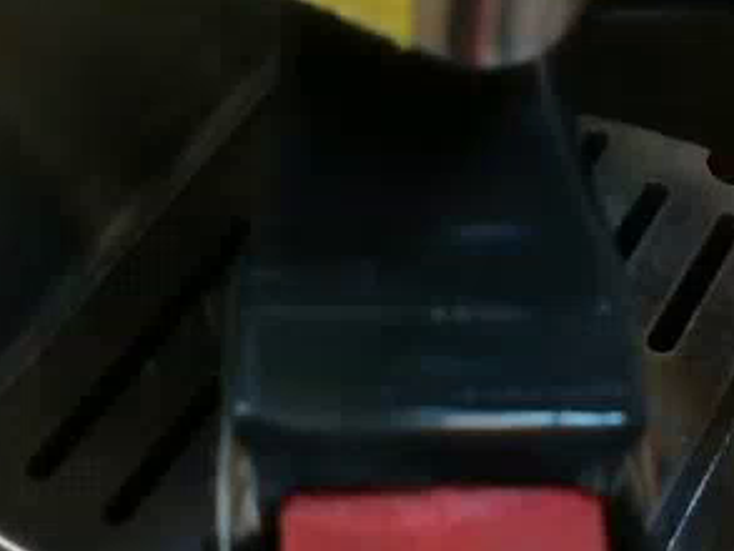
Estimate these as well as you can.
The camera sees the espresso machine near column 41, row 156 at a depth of 256 millimeters.
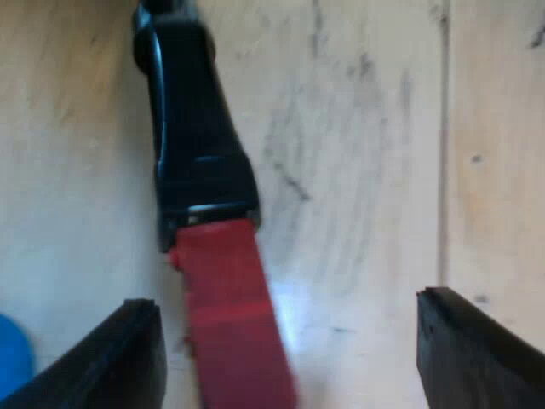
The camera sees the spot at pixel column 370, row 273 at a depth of 231 millimeters.
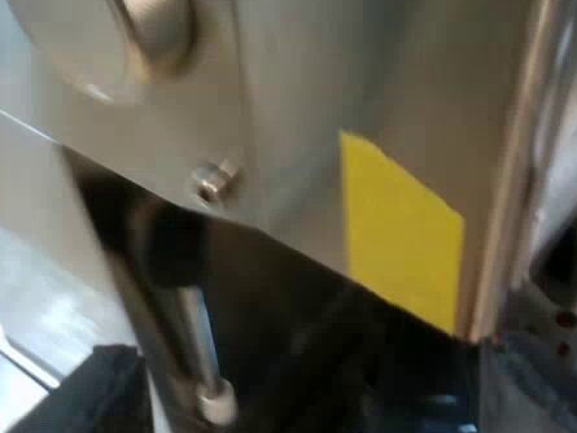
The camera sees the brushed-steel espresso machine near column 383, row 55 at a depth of 126 millimeters.
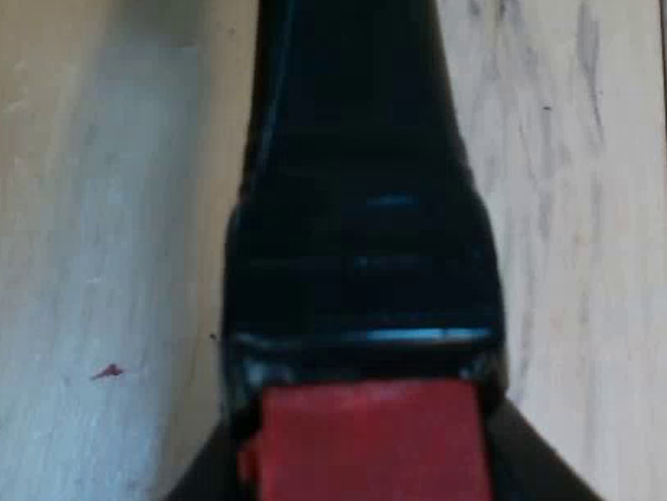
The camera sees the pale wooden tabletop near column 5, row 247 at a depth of 199 millimeters.
